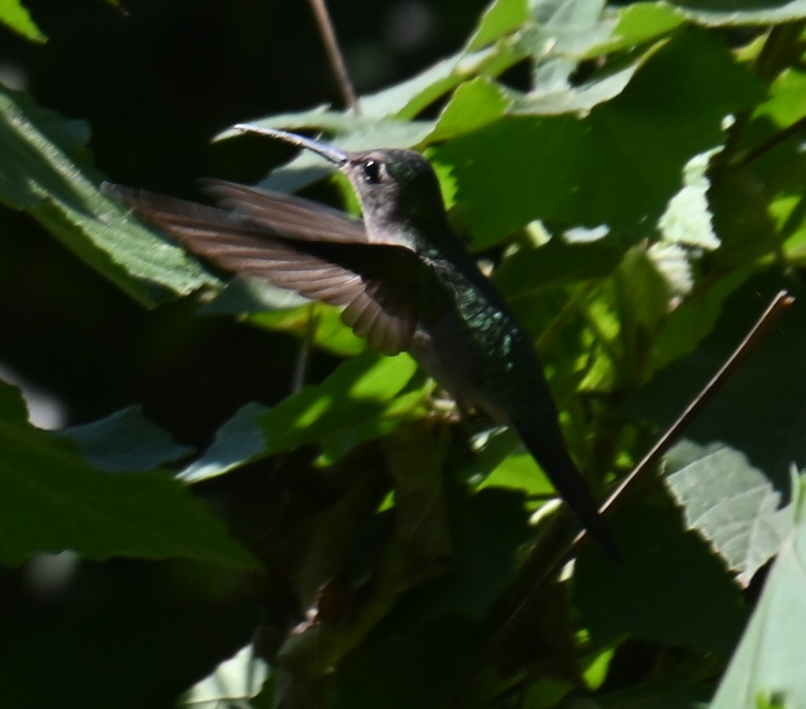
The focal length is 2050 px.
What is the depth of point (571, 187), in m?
0.35
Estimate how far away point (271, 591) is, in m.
0.35
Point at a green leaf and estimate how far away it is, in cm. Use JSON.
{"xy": [601, 150], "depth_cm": 35.8}
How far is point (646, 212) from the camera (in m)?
0.35
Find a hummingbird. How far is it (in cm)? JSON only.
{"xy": [389, 285], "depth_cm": 38.8}
